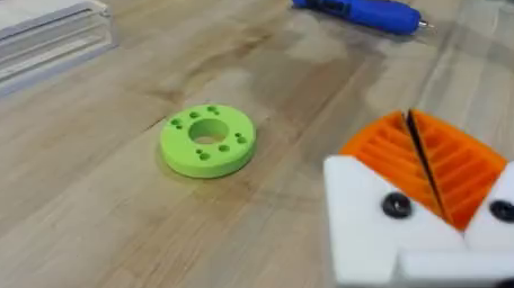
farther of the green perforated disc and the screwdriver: The screwdriver.
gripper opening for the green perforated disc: 3.4 inches.
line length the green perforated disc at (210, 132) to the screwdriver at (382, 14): 12.9 inches.
